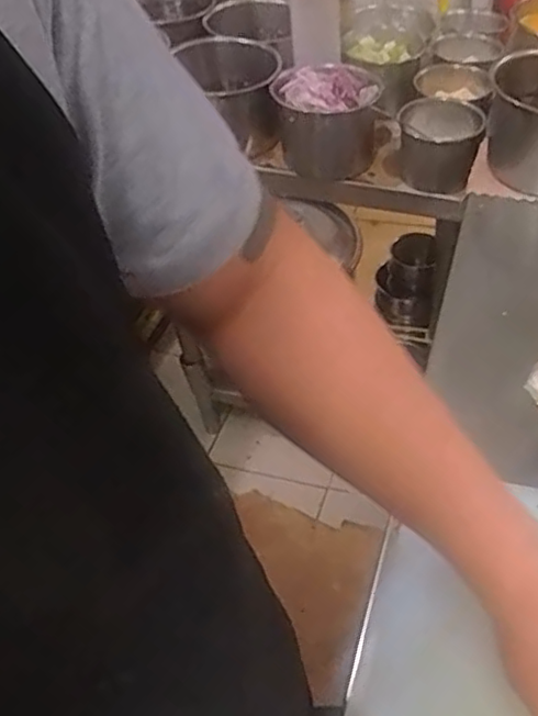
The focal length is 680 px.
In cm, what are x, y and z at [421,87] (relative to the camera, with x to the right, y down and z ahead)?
(23.5, -40.5, 102.5)

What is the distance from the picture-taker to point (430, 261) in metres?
0.978

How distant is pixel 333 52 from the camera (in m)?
1.032

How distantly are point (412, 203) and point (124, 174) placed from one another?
75.5cm

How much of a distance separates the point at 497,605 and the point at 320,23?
923mm

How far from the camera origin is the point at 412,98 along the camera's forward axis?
1024 millimetres

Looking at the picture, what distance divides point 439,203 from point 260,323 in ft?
2.240

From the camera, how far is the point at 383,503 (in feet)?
1.180

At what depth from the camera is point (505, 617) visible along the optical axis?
329mm

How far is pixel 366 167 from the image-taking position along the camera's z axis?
998mm

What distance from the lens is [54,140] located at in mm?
241

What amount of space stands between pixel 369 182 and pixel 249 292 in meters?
0.708

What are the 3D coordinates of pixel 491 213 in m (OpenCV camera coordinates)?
(0.290, -0.185, 0.855)

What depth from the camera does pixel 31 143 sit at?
0.784 feet

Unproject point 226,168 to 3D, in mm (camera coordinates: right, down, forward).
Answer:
(-17, -88, 331)

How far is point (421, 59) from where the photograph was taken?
1.092 m
